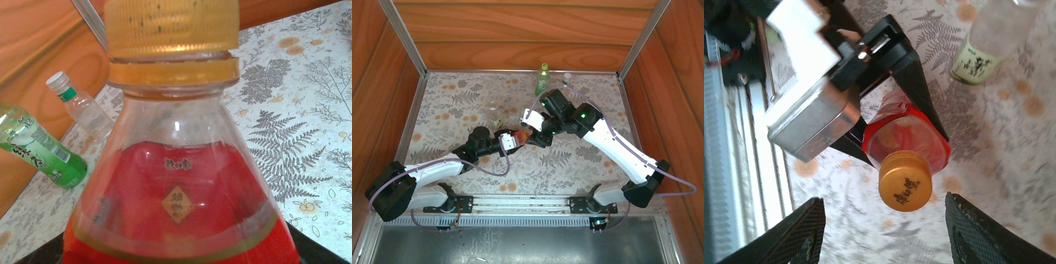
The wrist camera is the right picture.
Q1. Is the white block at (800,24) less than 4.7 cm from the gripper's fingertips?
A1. no

